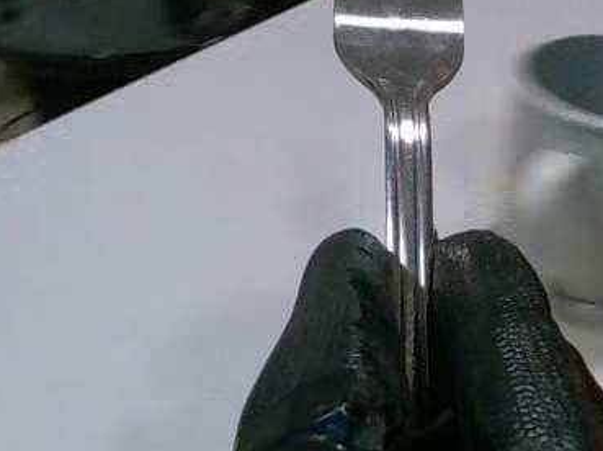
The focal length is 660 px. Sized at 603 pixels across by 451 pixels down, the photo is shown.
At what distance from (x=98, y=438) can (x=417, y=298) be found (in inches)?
6.49

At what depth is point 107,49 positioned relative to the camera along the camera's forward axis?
1.044 meters

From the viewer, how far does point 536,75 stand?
0.238 metres

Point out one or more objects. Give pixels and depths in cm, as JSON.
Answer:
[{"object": "fork", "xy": [399, 36], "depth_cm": 11.6}]

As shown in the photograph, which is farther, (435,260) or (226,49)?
(226,49)

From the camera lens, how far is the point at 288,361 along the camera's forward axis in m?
0.067

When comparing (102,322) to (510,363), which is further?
(102,322)

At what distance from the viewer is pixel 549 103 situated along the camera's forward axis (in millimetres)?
203

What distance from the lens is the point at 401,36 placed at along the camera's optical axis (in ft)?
0.379

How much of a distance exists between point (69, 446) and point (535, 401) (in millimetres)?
194

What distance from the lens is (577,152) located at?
0.193m

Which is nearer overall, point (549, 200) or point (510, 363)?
point (510, 363)

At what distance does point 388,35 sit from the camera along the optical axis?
11.6 centimetres

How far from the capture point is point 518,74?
231 millimetres

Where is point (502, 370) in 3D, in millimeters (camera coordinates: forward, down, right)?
(62, 14, 19)

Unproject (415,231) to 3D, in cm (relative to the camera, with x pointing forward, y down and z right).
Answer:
(9.5, 0.1, 1.7)
